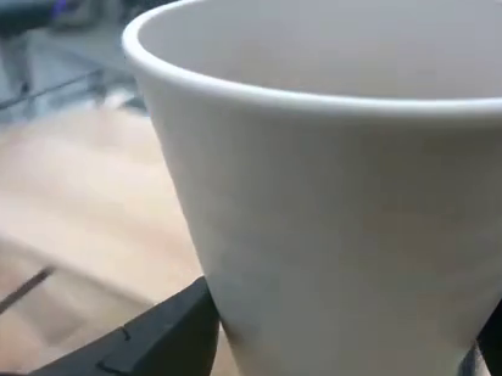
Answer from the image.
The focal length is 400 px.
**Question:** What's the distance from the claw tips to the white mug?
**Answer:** 7cm.

